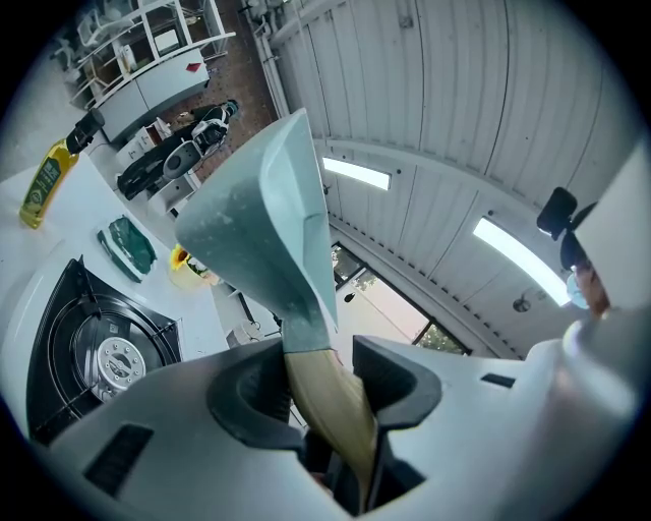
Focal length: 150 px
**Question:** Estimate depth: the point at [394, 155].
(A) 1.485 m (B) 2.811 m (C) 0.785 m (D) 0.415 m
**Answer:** (A) 1.485 m

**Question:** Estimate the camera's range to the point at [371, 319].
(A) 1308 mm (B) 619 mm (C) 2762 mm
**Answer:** (C) 2762 mm

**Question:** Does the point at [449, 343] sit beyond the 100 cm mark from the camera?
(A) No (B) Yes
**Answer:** (B) Yes

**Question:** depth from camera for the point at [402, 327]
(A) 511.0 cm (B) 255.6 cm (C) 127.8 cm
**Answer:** (B) 255.6 cm

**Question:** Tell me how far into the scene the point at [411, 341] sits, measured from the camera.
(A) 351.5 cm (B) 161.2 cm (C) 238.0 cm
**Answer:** (C) 238.0 cm

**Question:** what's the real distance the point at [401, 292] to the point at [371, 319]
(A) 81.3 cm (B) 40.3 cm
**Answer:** (A) 81.3 cm

